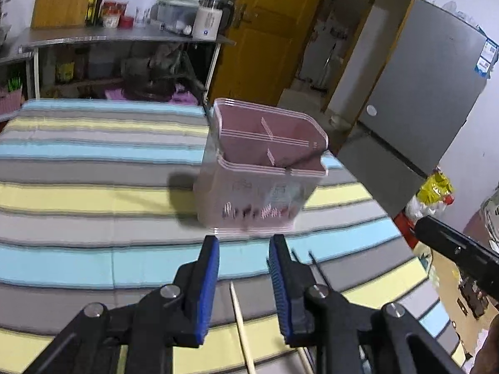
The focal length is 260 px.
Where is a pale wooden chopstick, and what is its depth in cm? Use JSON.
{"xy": [235, 302], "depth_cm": 25.9}
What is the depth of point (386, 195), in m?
1.214
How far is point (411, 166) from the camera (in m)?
1.078
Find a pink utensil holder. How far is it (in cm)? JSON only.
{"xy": [261, 169], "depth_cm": 28.3}
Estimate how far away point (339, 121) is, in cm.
284.5
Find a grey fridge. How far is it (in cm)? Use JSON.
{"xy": [429, 85], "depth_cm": 90.6}
